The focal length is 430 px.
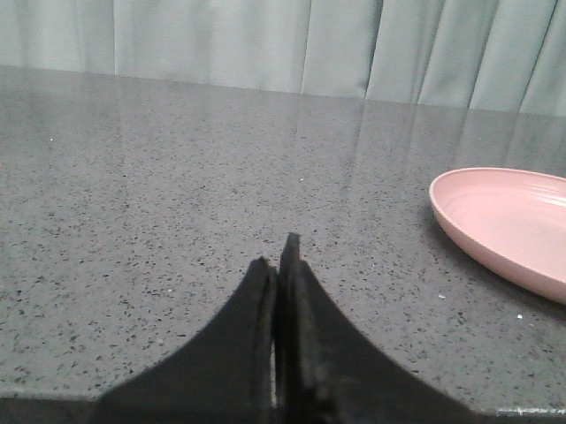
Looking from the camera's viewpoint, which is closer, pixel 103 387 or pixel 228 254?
pixel 103 387

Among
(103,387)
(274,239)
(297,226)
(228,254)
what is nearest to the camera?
(103,387)

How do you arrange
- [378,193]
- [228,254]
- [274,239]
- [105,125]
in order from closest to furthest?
[228,254], [274,239], [378,193], [105,125]

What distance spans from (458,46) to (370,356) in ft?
2.567

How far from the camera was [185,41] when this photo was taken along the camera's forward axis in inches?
28.31

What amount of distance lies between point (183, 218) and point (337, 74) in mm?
517

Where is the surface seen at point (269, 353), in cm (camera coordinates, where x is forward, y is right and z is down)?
(9.0, -0.3, 3.3)

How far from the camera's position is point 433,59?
75.0 centimetres

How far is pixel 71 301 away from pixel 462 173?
12.59 inches

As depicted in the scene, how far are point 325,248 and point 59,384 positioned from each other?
173mm

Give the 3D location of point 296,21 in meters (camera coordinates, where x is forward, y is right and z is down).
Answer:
(0.712, 0.021, -0.279)

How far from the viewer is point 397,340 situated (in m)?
0.222

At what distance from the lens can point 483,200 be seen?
381 mm

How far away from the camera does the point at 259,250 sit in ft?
0.941

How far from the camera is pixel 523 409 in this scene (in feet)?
0.624

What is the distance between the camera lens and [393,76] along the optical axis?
29.77 inches

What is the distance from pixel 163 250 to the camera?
10.87 inches

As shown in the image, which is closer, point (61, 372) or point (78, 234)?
point (61, 372)

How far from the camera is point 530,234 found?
336 millimetres

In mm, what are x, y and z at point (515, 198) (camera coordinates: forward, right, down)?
(389, 206, 5)

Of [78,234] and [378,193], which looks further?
[378,193]

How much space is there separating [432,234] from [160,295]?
0.204 meters

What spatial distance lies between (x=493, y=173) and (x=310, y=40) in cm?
42.7
